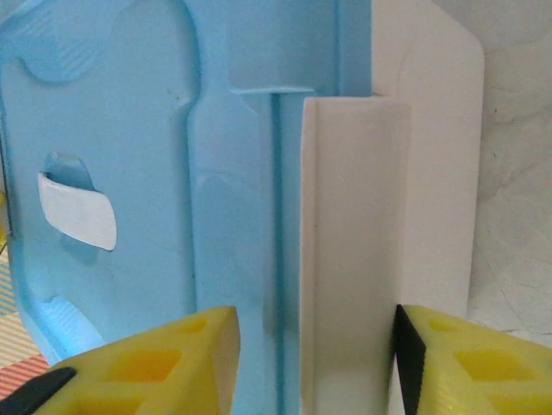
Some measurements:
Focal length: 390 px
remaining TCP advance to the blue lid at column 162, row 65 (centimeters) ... 5.4
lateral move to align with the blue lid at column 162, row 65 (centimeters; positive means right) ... -4.7
